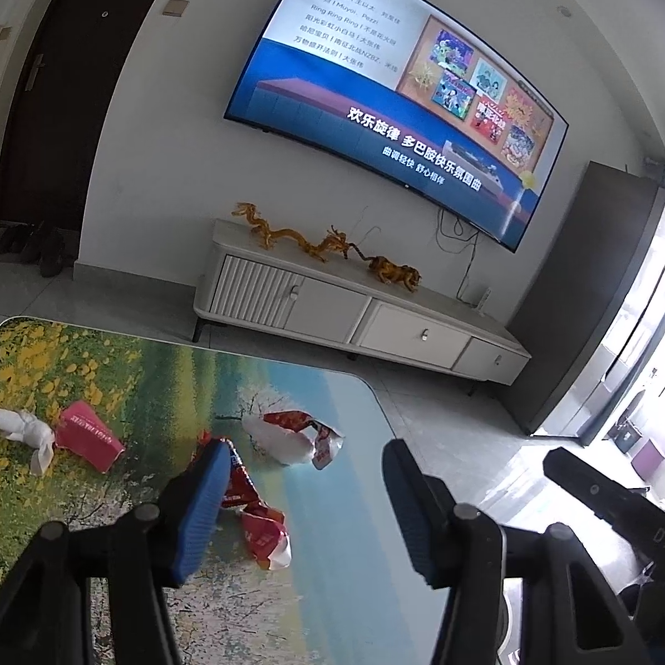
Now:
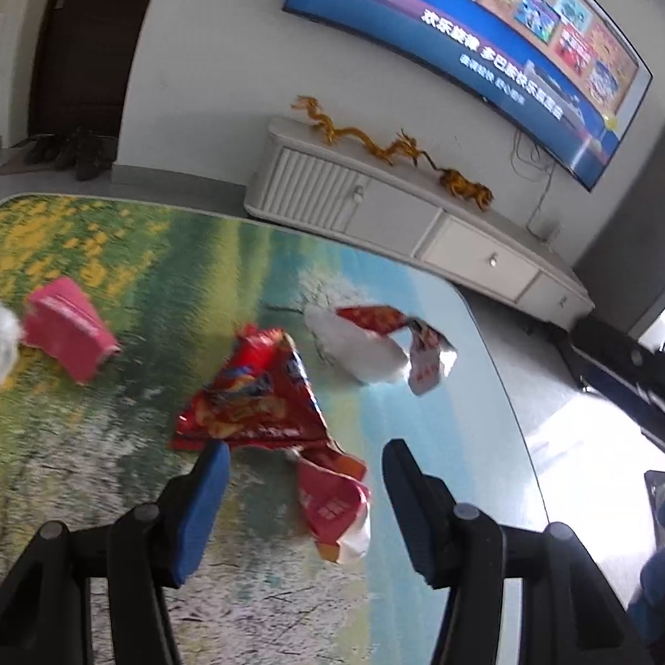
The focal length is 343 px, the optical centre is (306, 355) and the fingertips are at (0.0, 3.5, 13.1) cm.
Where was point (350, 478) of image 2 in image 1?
[272, 521]
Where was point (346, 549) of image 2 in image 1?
[274, 562]
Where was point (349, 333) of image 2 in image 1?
[273, 432]
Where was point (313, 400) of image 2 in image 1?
[248, 477]
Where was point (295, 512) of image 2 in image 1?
[243, 545]
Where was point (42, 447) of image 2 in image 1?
[79, 512]
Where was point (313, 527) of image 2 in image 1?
[254, 552]
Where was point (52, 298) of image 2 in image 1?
[76, 417]
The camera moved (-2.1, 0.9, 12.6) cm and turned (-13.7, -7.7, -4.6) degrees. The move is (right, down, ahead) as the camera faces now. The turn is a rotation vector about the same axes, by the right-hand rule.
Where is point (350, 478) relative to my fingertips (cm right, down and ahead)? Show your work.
Same point in image 1: (272, 521)
Lens distortion: too large to triangulate
Depth by eye ≈ 16.0 cm
Right of the camera ≈ 2.2 cm
Down from the camera ≈ 6.0 cm
From the fingertips = (right, down, depth) - fingertips = (2.2, 6.0, 16.0) - (0.0, 3.5, 13.1) = (2.2, 2.5, 2.9) cm
Would closing now pinch that exact spot? no
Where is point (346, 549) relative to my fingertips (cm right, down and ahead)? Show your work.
Same point in image 1: (274, 562)
Lens distortion: too large to triangulate
Depth by eye ≈ 14.7 cm
Right of the camera ≈ 2.0 cm
Down from the camera ≈ 9.4 cm
From the fingertips = (right, down, depth) - fingertips = (2.0, 9.4, 14.7) - (0.0, 3.5, 13.1) = (2.0, 5.9, 1.6) cm
Would closing now pinch that exact spot? no
